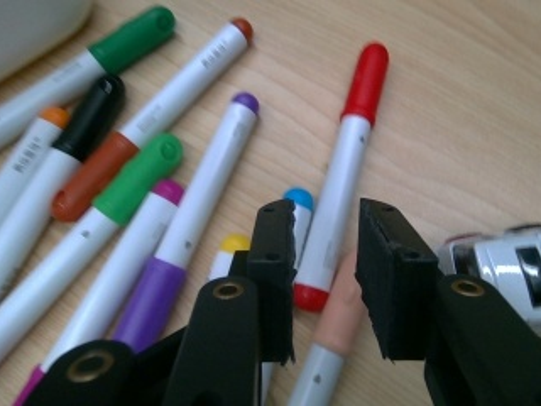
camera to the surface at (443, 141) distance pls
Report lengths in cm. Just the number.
17.9

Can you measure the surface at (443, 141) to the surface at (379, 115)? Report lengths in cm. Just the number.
3.4

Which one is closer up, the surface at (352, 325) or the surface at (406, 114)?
surface at (352, 325)

